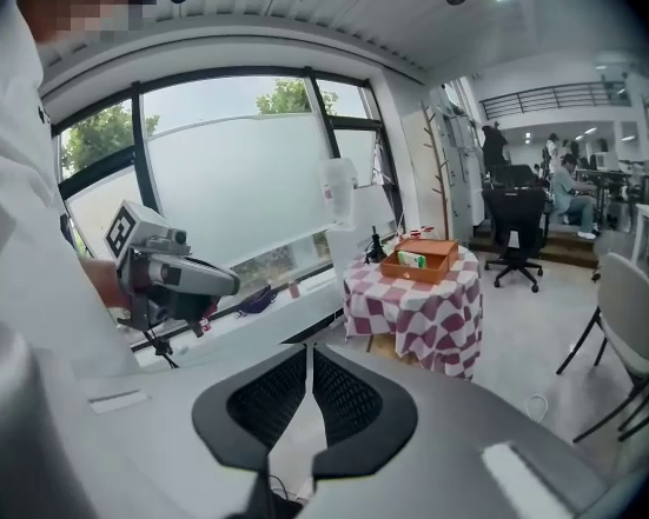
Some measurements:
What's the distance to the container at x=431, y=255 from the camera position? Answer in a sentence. The range from the camera to the container at x=431, y=255 is 66 cm.
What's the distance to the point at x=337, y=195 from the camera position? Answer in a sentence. The range from the camera to the point at x=337, y=195 is 117 cm.
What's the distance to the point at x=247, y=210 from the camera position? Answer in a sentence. The range from the camera to the point at x=247, y=210 is 141 cm.
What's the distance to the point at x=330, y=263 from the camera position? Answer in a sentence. The range from the camera to the point at x=330, y=263 is 188 cm.
